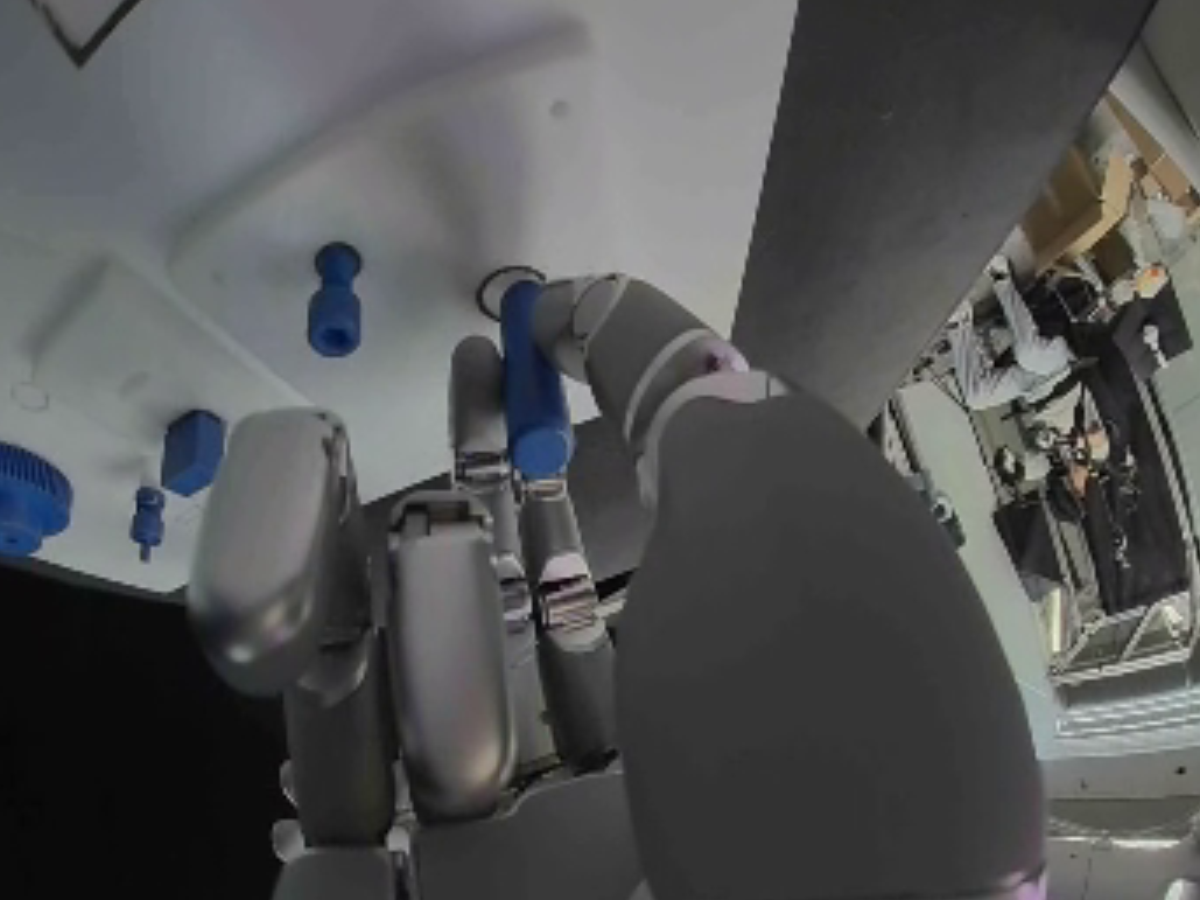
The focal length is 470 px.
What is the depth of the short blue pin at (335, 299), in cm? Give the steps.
Actual size: about 2.3 cm
Edges: (335, 243), (335, 358)
Size in pixels = 358 - 243 = 115 px
Distance from the camera = focal length * actual size / size in pixels = 470 * 2.3 / 115 = 9.4 cm
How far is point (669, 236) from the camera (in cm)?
14.4
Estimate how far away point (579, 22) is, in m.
0.079
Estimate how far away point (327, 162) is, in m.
0.078
